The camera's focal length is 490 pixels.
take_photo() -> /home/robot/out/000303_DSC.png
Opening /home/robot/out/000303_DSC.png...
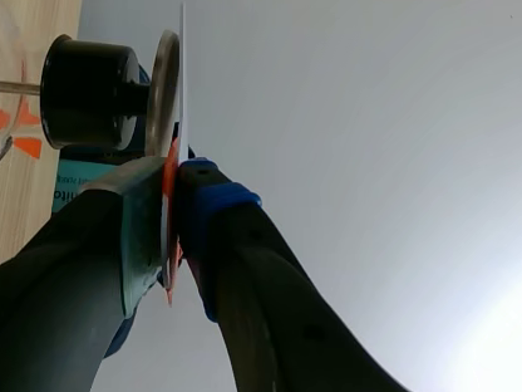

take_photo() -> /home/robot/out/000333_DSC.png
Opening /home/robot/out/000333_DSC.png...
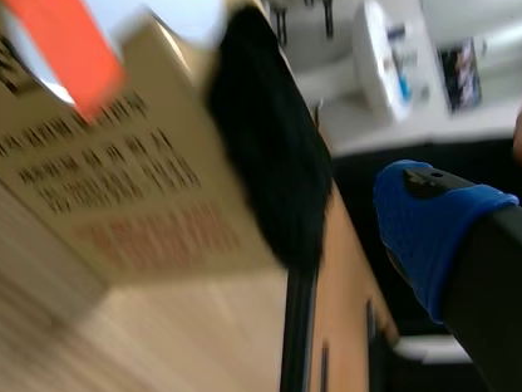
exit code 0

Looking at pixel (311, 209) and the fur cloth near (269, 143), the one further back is pixel (311, 209).
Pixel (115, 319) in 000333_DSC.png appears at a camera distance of 267 mm.
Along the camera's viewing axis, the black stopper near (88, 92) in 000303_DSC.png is 153 mm out.
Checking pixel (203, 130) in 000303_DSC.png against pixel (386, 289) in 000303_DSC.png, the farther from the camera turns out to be pixel (386, 289) in 000303_DSC.png.
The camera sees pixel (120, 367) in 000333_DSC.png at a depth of 264 mm.
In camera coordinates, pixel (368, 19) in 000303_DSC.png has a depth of 921 mm.
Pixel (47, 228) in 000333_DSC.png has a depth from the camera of 212 mm.
